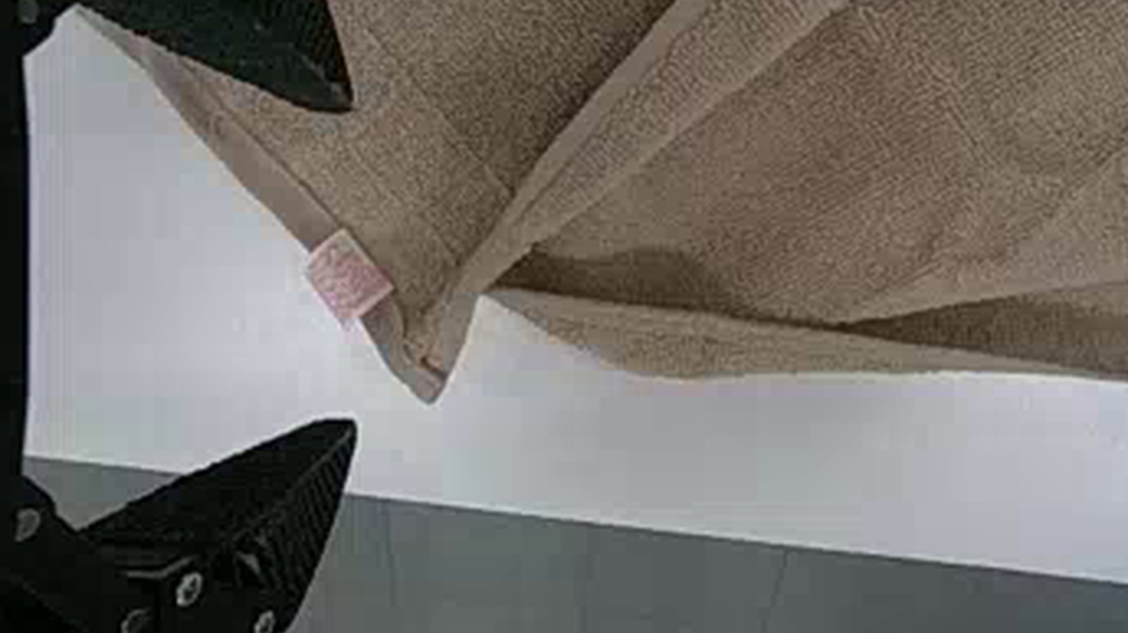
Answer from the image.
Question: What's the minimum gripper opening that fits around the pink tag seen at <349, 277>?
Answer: ~2.0 centimetres

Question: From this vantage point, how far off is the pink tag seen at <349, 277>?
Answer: ~24.1 centimetres

